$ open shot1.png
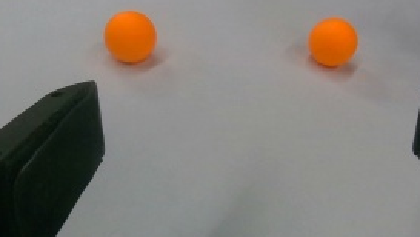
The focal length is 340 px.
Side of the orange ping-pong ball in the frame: left.
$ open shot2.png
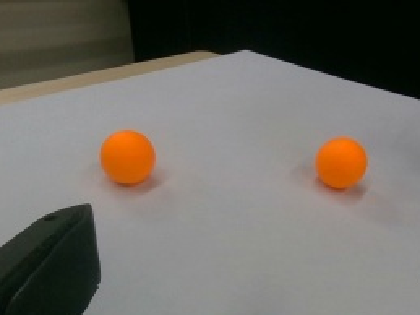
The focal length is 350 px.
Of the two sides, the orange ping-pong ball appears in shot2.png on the left.
